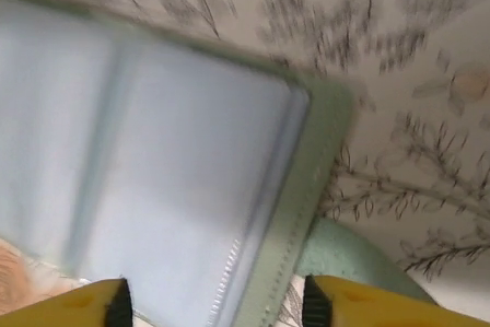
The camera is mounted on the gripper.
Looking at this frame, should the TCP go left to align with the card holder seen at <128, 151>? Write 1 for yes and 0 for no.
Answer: 1
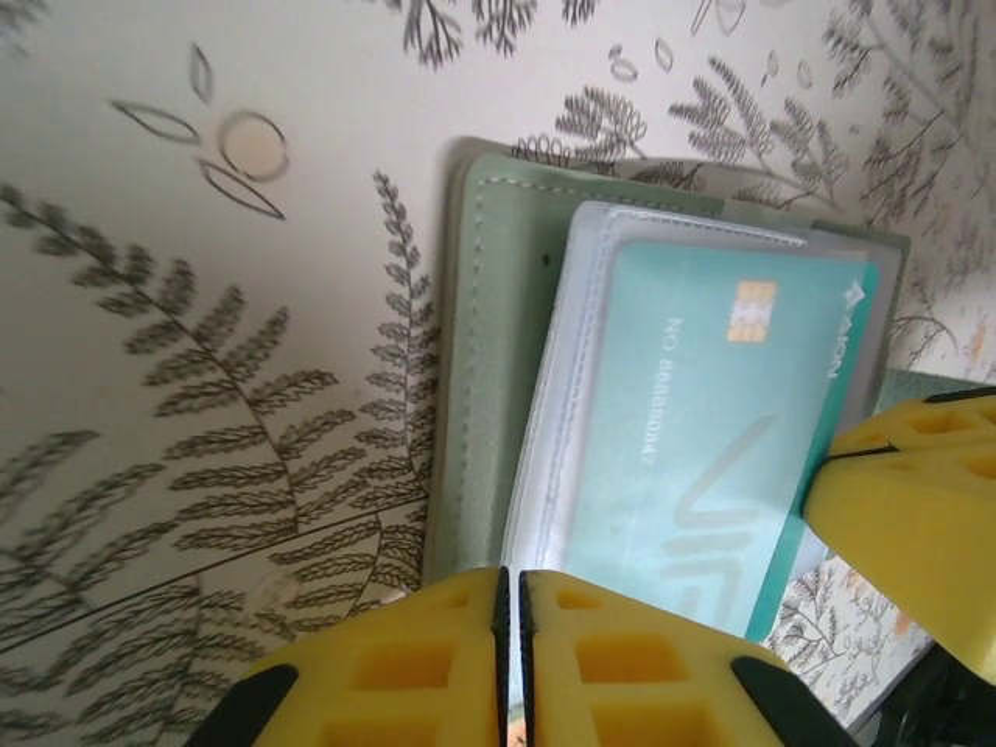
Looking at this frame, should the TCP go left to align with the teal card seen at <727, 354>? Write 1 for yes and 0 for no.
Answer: 0
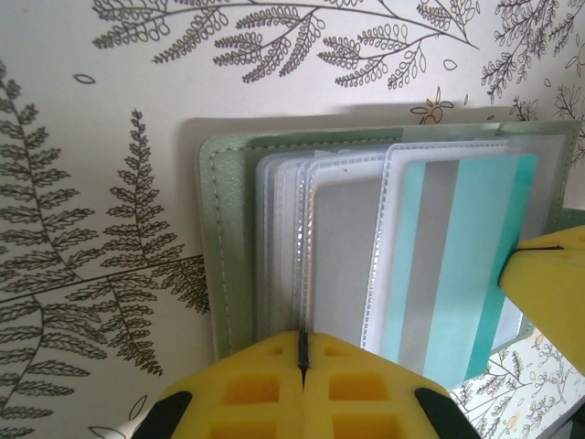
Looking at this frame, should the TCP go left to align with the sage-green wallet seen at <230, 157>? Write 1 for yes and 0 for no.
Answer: 1
